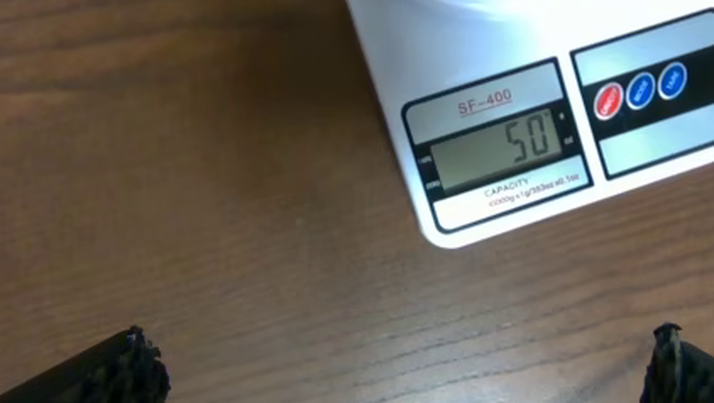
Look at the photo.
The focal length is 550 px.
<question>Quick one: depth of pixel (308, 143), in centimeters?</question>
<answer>about 24.0 cm</answer>
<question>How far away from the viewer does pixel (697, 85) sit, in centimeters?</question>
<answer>about 21.3 cm</answer>
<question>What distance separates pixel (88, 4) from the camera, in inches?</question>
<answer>about 9.7 in</answer>
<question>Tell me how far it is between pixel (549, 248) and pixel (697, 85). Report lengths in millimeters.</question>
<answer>about 92 mm</answer>
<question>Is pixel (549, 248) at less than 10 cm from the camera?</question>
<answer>no</answer>
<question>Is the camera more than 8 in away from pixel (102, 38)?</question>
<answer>yes</answer>
